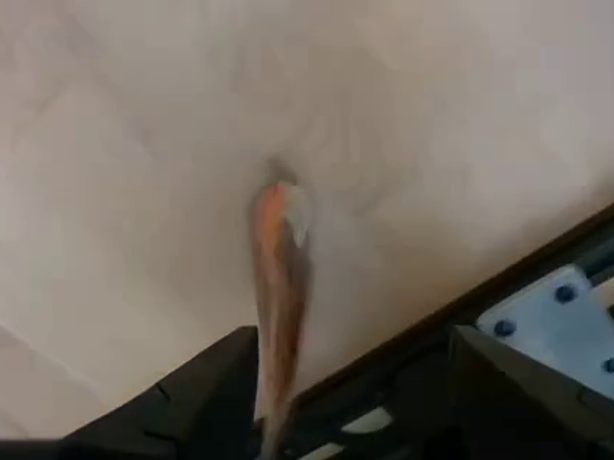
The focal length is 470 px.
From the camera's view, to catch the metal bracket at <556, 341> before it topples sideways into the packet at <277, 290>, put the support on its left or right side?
left
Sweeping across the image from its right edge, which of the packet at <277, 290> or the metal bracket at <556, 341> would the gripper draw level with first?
the metal bracket
